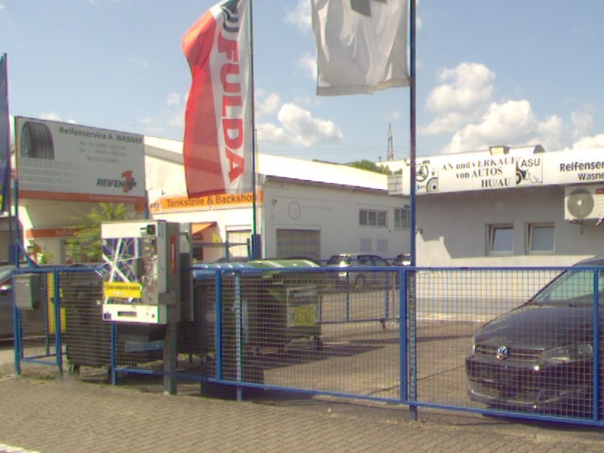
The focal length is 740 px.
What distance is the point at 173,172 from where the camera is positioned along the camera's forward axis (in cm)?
3467

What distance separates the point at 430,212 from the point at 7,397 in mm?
10727

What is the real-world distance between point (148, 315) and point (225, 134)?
5.84 metres

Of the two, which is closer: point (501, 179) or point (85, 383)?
point (85, 383)

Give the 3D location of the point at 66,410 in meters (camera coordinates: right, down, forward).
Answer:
(-2.17, 1.68, 7.45)

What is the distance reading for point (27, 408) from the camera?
770 cm

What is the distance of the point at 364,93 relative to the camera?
595cm

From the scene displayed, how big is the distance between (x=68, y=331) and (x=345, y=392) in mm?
3557

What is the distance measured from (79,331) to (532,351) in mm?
5753

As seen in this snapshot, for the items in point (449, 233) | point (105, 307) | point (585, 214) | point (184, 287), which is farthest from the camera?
point (449, 233)

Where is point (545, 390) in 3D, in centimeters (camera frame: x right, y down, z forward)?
(199, 129, 579)

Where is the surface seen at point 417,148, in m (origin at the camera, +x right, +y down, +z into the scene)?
(0.97, -0.63, 6.16)

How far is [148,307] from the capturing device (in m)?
8.02

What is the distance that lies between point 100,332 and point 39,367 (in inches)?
94.8

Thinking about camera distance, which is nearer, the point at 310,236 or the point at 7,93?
the point at 7,93

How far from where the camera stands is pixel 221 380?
7.70m

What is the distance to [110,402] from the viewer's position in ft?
25.2

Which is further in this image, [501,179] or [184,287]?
[501,179]

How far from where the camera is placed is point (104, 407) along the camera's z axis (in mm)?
7463

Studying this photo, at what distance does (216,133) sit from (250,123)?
27.1 inches

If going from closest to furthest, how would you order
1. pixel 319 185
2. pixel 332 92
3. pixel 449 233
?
pixel 332 92 < pixel 449 233 < pixel 319 185

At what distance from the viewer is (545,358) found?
5.78m

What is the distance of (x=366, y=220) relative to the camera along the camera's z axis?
36078mm
